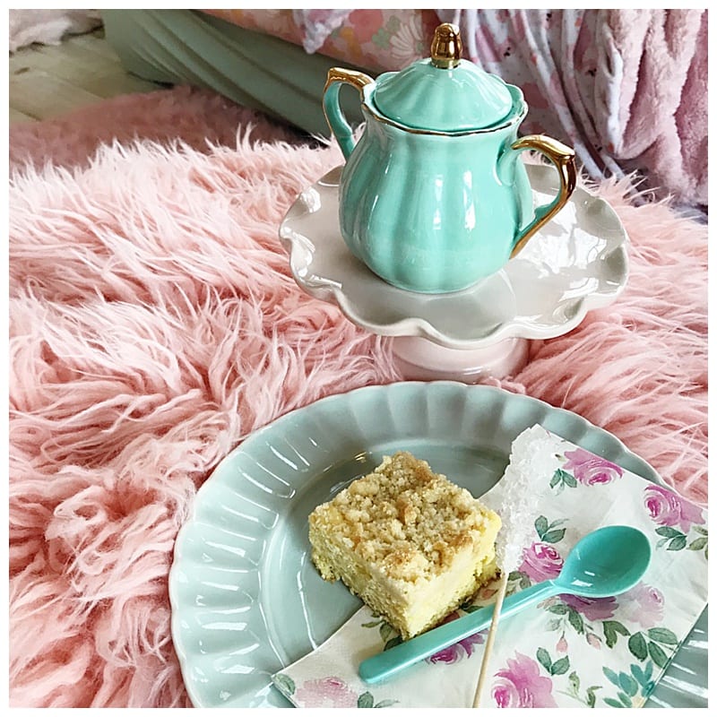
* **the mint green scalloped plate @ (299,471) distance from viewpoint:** 62 centimetres
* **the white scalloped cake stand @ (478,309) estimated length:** 17 centimetres
